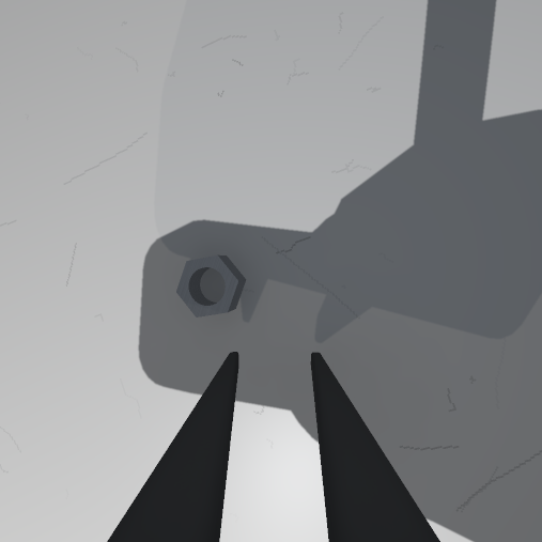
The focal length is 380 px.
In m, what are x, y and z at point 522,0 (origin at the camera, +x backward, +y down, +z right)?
(-0.115, -0.083, 0.077)

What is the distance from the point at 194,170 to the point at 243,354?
6.8 centimetres

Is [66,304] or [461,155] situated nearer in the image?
[461,155]

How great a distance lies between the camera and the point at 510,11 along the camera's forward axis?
4.54 inches

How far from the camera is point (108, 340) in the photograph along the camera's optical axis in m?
0.144

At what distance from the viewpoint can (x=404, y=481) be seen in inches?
4.91

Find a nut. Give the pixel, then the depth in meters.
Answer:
(196,294), 0.131 meters

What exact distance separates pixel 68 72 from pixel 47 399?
12.7cm

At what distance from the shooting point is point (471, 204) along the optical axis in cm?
11.9

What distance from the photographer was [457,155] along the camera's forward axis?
0.119 meters

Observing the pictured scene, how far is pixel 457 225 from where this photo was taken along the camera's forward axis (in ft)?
0.393

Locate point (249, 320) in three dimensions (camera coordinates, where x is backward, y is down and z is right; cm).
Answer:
(-13.3, 1.7, -0.7)

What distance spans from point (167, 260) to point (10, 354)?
0.078 metres

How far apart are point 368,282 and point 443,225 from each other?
3.0 centimetres

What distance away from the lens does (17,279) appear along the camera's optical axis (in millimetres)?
151

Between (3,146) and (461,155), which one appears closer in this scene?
(461,155)

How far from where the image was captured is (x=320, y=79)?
127 millimetres
